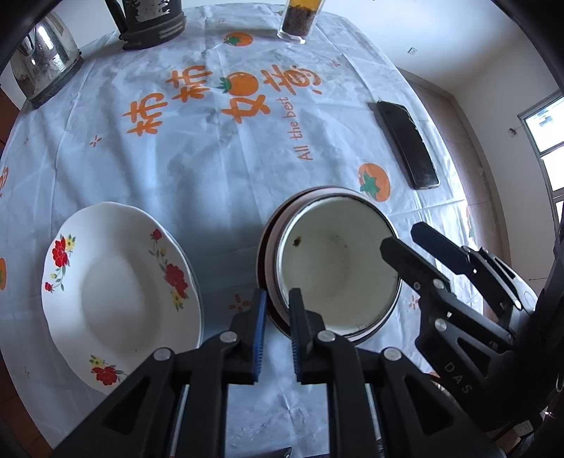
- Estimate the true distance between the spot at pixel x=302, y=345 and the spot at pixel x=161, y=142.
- Approximately 9.4 inches.
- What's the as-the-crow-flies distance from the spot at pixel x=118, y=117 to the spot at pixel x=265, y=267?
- Approximately 10.8 inches.
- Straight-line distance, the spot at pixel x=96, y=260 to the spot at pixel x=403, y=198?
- Approximately 14.3 inches.
